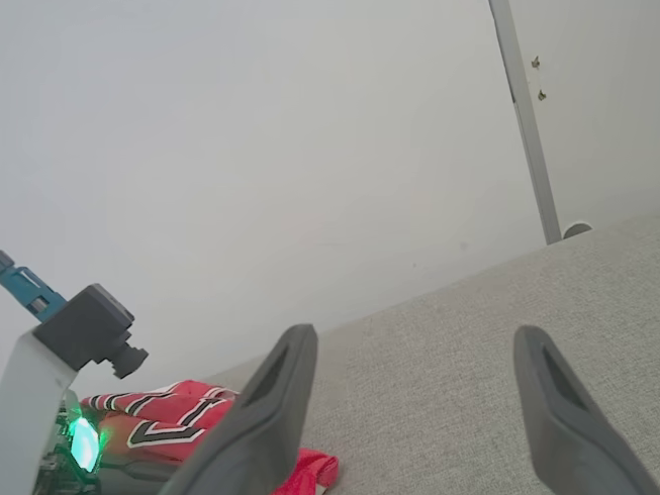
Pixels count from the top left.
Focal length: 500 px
From the camera's point of view, which is nearer: pixel (508, 16) or pixel (453, 379)?
Options: pixel (508, 16) | pixel (453, 379)

pixel (453, 379)

Measure pixel (453, 379) to pixel (121, 167), straight line.
Options: 7.8 inches | 16.3 inches

16.3 inches

Is pixel (579, 199) nearer to the camera than pixel (331, 9), or the other way round?
Options: pixel (579, 199) | pixel (331, 9)

pixel (331, 9)

Estimate the true distance between pixel (331, 9) and pixel (403, 460).
Options: 16.8 inches | 4.5 inches | 7.0 inches | 10.9 inches

16.8 inches

